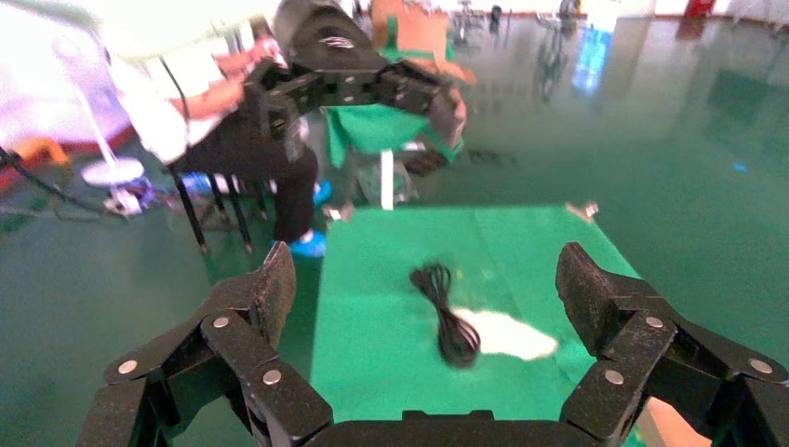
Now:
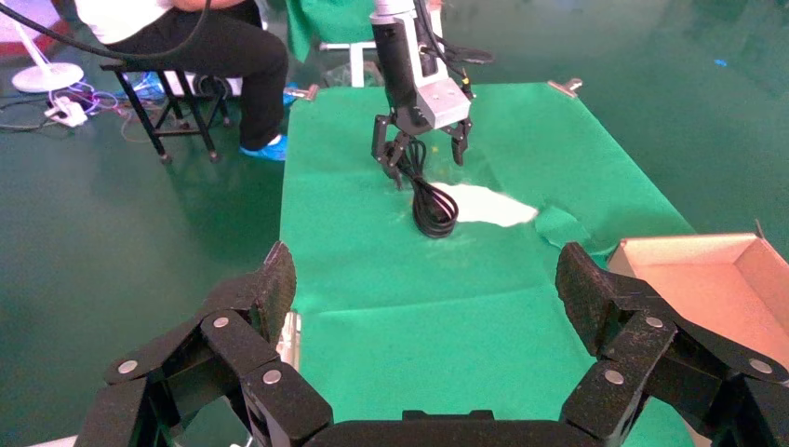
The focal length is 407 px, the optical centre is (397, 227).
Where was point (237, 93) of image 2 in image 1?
[274, 190]
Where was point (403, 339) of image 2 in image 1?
out of view
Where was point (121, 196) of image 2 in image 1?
[160, 285]
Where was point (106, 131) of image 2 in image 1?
[155, 223]
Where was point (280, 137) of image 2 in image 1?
[311, 234]
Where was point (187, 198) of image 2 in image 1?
hidden
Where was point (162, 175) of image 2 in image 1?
[199, 263]
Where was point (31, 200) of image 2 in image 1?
[80, 286]
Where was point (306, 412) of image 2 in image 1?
on the gripper
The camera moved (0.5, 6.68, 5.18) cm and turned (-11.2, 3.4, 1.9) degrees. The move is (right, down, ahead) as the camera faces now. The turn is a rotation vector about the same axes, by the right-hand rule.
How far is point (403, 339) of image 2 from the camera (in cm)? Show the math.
In image 1: out of view, so can't triangulate
Depth ≈ 43.8 cm
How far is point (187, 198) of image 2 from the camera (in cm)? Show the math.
In image 1: hidden, so can't triangulate
Depth ≈ 145.5 cm
